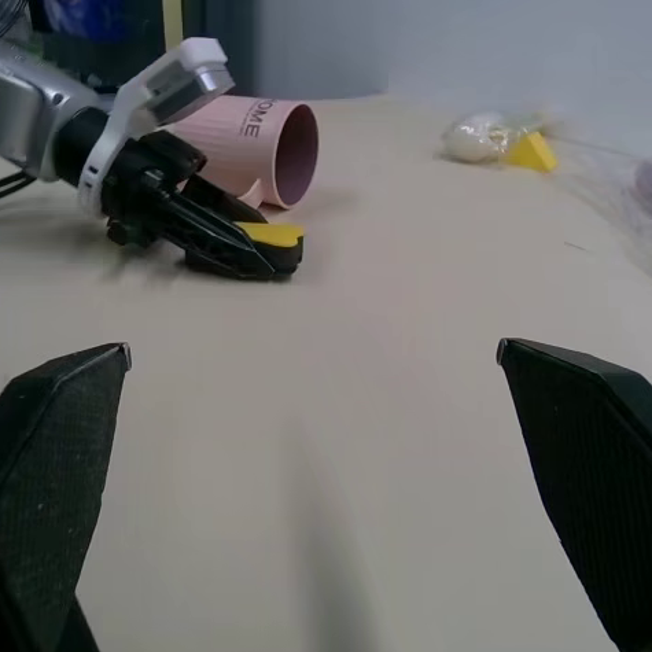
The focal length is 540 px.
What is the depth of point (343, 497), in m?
0.200
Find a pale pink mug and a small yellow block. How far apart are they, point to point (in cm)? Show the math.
Pale pink mug: at (260, 143), depth: about 36.0 cm
Small yellow block: at (530, 151), depth: about 58.6 cm
Gap in the image plane: about 28.9 cm
Depth gap = 58.6 - 36.0 = 22.6 cm
Total distance = sqrt(gap in the image plane^2 + depth gap^2) = sqrt(28.9^2 + 22.6^2) = 36.7 cm
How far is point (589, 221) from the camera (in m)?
0.465
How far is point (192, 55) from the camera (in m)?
0.272
